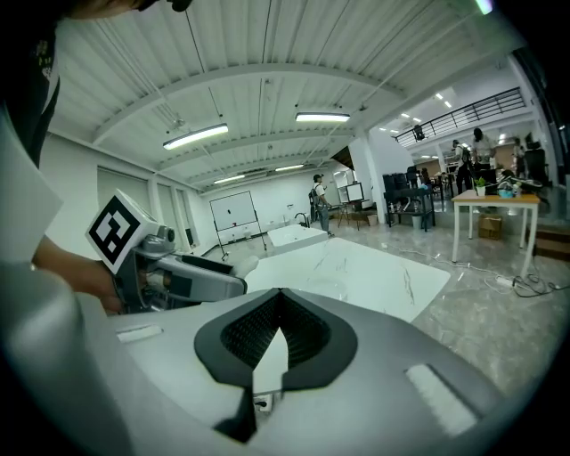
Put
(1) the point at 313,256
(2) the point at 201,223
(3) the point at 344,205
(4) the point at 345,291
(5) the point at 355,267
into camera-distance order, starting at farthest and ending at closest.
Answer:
1. (2) the point at 201,223
2. (3) the point at 344,205
3. (1) the point at 313,256
4. (5) the point at 355,267
5. (4) the point at 345,291

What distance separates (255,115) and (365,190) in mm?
3931

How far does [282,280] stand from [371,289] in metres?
0.33

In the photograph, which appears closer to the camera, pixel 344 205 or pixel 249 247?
pixel 344 205

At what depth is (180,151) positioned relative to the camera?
98.65 inches

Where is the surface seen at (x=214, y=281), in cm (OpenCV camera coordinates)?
(-6.7, 5.6, 11.5)

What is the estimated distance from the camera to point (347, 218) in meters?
4.27

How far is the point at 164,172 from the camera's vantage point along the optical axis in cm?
290.4

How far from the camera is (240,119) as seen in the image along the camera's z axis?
2.18m

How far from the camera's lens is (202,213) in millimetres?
4835

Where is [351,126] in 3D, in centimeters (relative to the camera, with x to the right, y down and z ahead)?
(199.0, -287.9, 323.7)

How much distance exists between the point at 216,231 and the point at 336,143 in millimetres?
4983

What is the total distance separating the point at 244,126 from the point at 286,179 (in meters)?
2.53

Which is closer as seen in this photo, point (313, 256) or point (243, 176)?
point (313, 256)

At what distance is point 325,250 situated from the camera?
73.2cm

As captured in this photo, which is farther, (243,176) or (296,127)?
(243,176)

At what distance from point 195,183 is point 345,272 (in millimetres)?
5424

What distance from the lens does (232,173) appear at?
444.7 cm

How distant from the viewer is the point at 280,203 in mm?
4765

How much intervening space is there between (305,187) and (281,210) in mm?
1232

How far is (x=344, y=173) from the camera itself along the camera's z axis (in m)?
5.02

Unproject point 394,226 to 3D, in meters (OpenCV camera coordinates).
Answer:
(2.723, 0.066, 2.763)

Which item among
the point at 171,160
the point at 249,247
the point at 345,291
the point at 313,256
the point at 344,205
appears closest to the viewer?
the point at 345,291
